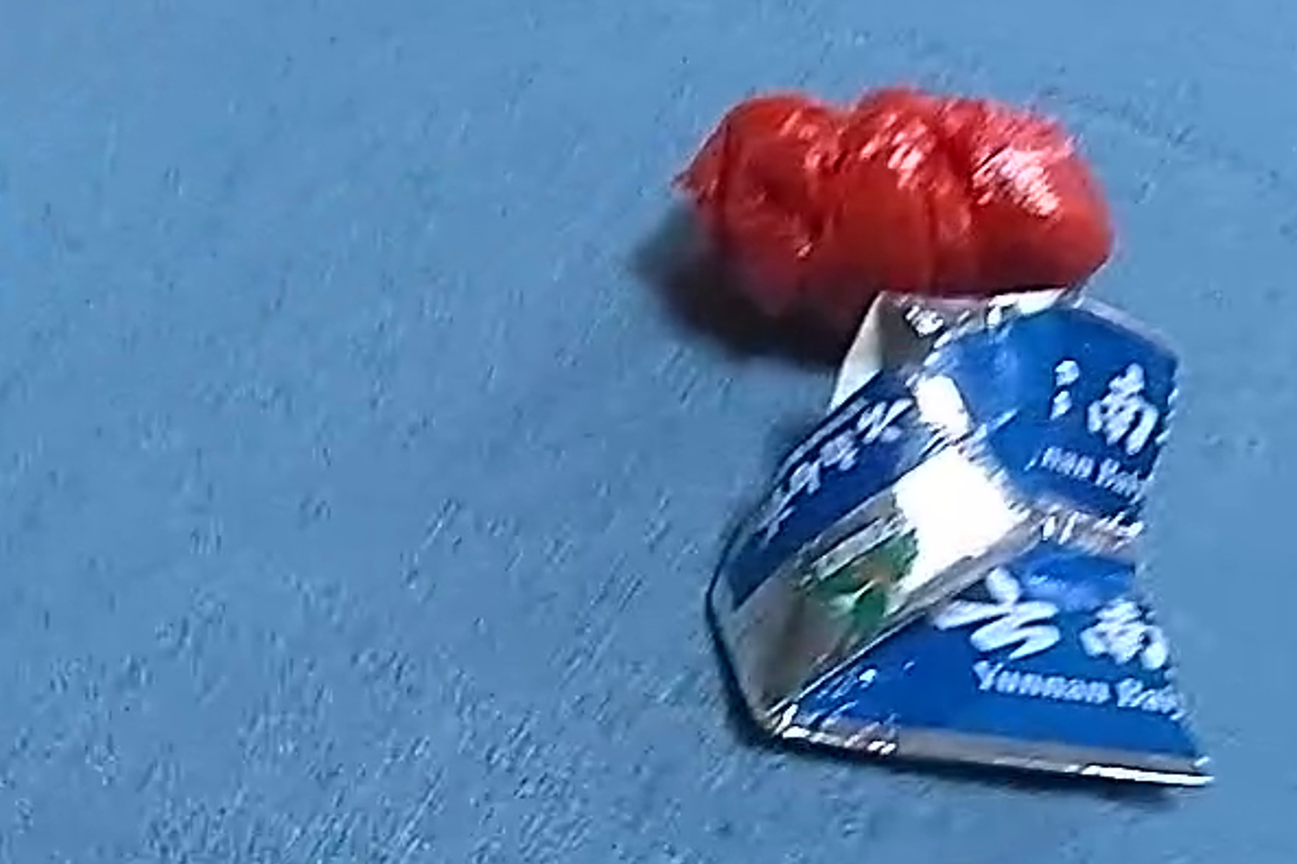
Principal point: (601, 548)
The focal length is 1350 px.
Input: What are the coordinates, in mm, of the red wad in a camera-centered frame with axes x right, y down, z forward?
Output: (52, -73, 234)
